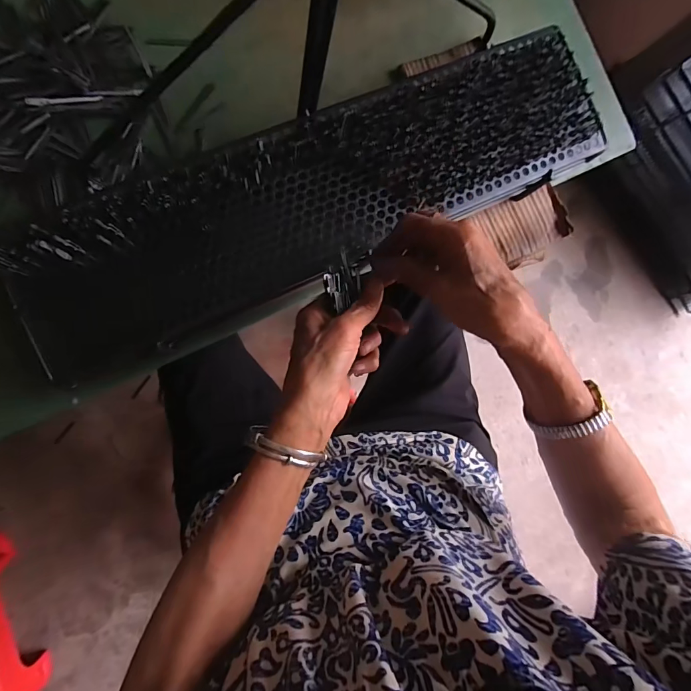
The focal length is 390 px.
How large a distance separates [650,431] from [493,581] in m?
1.363

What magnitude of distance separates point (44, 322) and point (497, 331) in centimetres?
37.0

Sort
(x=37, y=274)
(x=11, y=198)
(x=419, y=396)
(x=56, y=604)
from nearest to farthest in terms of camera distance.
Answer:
1. (x=37, y=274)
2. (x=11, y=198)
3. (x=419, y=396)
4. (x=56, y=604)

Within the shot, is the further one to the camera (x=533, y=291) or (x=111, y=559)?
(x=533, y=291)

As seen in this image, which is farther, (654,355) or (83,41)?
(654,355)

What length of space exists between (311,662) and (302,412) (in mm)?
147

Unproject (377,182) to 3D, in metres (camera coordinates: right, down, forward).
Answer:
(0.030, -0.157, 0.382)

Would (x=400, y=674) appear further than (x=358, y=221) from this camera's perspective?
No

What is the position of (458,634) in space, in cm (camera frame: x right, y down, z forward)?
(6.2, 15.9, 21.9)

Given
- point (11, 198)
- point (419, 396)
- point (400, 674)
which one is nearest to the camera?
point (400, 674)

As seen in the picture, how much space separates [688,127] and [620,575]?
116.7 cm

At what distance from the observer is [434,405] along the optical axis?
20.72 inches

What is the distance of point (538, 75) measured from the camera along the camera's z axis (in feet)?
1.367

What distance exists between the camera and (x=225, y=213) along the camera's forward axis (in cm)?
34.6

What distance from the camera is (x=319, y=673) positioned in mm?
226

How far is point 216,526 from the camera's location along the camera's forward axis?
28.0cm

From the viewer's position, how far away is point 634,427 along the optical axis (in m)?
1.292

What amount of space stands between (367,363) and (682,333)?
1466 millimetres

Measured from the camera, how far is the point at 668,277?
127.7 centimetres

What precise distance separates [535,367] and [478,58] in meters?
0.338

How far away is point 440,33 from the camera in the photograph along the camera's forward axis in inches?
19.40

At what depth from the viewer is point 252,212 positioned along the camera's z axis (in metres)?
0.356

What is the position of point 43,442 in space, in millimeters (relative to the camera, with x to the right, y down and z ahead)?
(-686, 220, 865)
